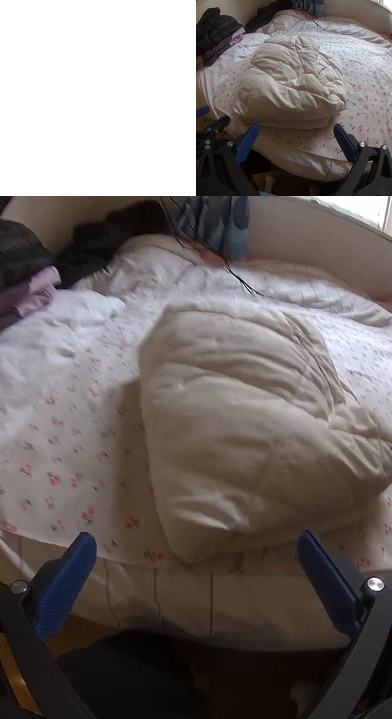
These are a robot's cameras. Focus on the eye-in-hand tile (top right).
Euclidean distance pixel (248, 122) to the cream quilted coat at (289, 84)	6.3 inches.
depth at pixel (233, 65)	15.2 inches.
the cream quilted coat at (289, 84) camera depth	7.4 inches.
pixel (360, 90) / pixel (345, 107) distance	5.8 inches.
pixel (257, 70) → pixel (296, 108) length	5.5 inches.
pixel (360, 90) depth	10.7 inches.
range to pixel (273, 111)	6.7 inches.
